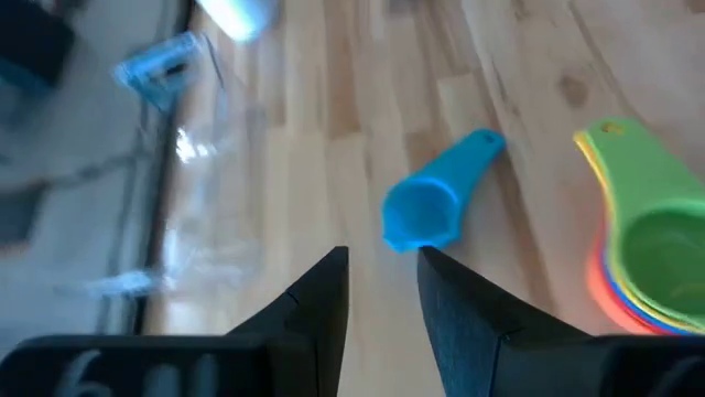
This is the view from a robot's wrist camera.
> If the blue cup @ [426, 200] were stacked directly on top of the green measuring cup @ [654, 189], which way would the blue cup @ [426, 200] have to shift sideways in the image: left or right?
Right
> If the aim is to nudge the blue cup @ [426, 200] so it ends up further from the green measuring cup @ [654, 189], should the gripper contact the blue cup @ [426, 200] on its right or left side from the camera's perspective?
Right
